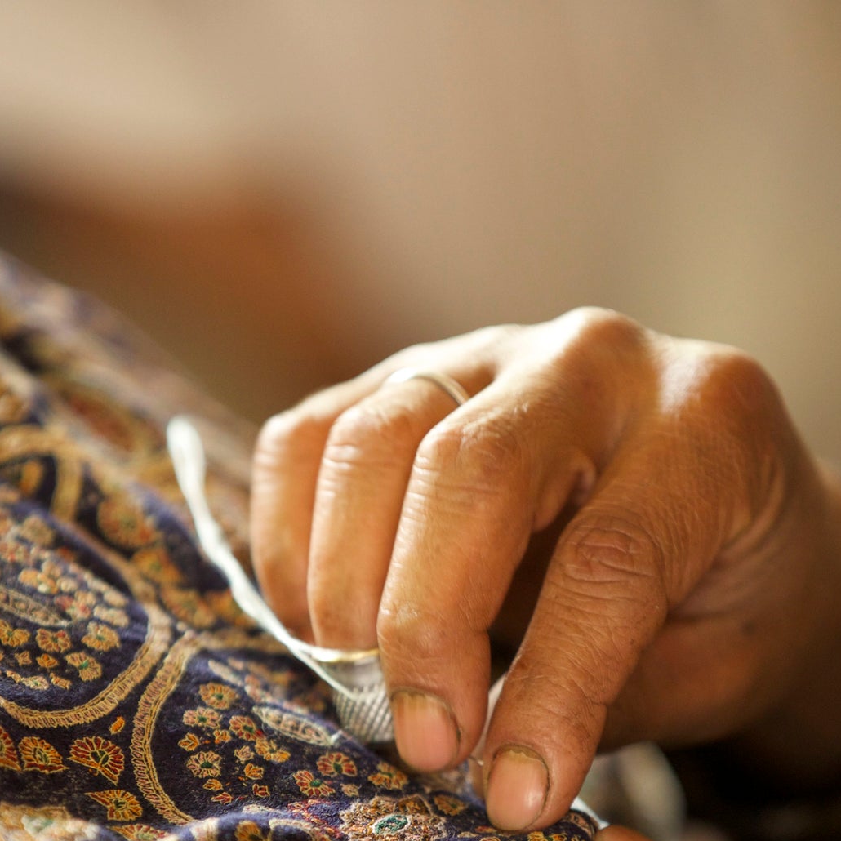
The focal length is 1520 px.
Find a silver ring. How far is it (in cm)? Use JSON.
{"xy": [431, 379], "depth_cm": 26.5}
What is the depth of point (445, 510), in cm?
23.9
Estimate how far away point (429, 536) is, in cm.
23.8
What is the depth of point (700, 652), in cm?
29.7
